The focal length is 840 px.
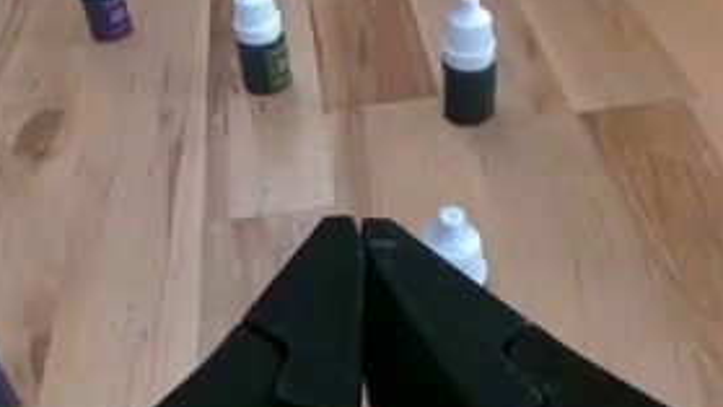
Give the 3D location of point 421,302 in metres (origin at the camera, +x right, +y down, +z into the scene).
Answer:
(0.005, 0.009, 0.082)

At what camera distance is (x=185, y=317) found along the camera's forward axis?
0.817ft

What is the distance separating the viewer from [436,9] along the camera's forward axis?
1.173 feet

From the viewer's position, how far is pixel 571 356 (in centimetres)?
7.2

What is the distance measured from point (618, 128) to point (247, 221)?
12.9 cm

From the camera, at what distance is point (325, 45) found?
34.4cm

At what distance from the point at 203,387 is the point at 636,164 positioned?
242 millimetres

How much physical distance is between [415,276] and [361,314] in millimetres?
10

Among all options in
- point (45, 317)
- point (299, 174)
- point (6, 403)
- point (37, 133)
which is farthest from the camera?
point (37, 133)

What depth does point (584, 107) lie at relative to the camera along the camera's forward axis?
0.999ft

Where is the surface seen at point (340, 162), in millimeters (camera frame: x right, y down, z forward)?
(-8, -15, 292)

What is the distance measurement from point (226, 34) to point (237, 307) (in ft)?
0.481

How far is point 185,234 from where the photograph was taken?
0.272m

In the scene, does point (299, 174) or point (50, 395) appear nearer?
point (50, 395)

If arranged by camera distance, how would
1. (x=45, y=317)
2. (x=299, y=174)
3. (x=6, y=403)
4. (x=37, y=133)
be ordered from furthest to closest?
(x=37, y=133)
(x=299, y=174)
(x=45, y=317)
(x=6, y=403)

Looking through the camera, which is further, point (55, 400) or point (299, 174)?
point (299, 174)

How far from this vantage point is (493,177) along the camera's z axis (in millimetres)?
283

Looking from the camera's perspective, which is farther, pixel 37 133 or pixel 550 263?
pixel 37 133

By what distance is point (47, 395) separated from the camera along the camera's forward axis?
23.1 cm

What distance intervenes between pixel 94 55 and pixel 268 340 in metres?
0.308

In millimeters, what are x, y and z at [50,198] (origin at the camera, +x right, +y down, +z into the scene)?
(-109, -2, 288)

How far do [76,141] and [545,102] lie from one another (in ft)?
0.569

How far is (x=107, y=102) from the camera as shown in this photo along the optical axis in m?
0.326
